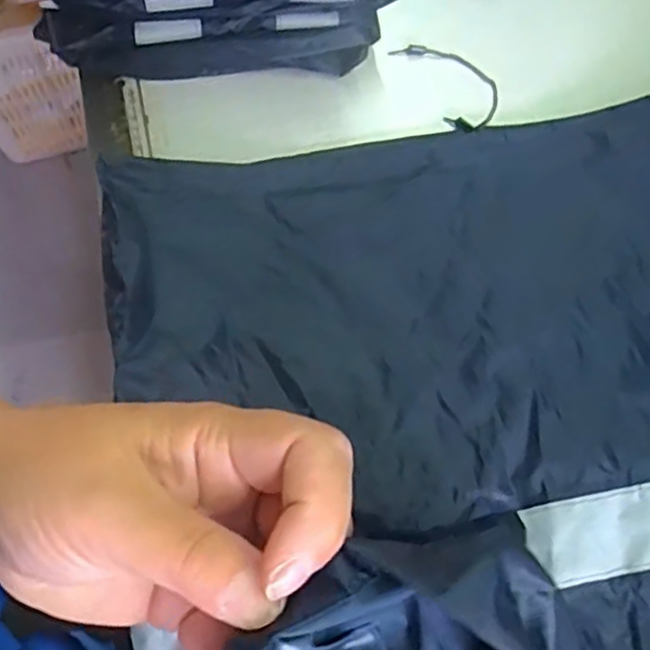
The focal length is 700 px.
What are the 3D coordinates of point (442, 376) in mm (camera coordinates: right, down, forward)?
(82, 36, 487)

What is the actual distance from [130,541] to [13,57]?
49.70 inches

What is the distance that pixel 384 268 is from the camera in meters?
0.515

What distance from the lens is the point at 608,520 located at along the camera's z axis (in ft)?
1.470

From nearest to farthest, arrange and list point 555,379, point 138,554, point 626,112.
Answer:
point 138,554 < point 555,379 < point 626,112

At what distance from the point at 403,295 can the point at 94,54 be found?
307 millimetres

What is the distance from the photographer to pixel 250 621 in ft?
0.572

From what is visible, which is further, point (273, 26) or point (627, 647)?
point (273, 26)

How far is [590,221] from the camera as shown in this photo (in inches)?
20.80

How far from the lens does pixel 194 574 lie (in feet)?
0.569

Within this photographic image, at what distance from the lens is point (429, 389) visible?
0.484 metres

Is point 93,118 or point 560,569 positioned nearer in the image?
point 560,569

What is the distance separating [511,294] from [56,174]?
1391mm

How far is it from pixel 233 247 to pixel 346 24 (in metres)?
0.220

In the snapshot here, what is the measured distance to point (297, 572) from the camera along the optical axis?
169mm

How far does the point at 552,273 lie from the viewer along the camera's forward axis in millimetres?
515

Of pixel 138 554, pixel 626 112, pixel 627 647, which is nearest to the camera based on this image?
pixel 138 554

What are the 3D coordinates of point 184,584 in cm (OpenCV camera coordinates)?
(-3.5, 6.5, 17.4)

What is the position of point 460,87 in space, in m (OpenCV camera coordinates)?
(0.115, -0.202, 0.590)

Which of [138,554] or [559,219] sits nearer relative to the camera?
[138,554]

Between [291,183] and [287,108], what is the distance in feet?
0.251

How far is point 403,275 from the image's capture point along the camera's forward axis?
1.687 ft

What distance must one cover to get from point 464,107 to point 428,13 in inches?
4.27
